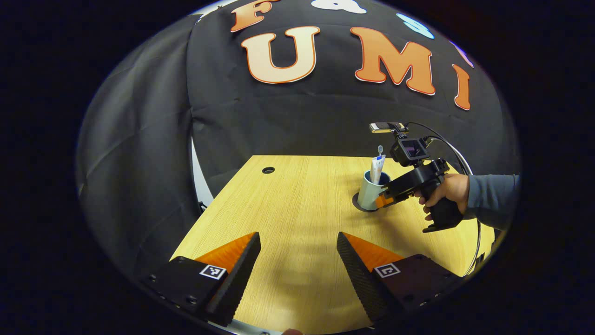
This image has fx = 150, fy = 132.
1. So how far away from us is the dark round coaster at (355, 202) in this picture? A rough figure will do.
about 18 in
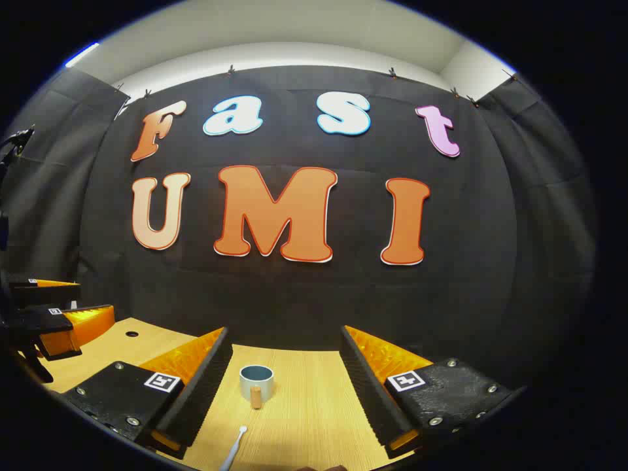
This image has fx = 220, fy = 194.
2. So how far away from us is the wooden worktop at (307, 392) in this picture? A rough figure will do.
about 14 in
